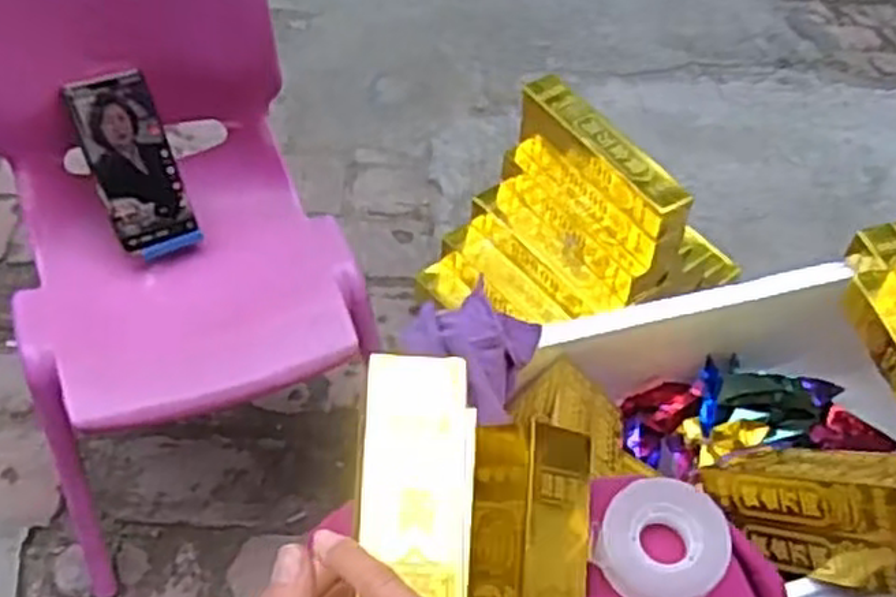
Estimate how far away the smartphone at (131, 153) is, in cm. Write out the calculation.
Edge pixels: (99, 78), (166, 257)
Physical size across the line of sight ≈ 17.8 cm
Size in pixels = √((166 − 99)² + (257 − 78)²) = 191 px
Focal length ≈ 910 px
Distance = focal length × physical size / size in pixels = 910 × 17.8 / 191 = 84.8 cm
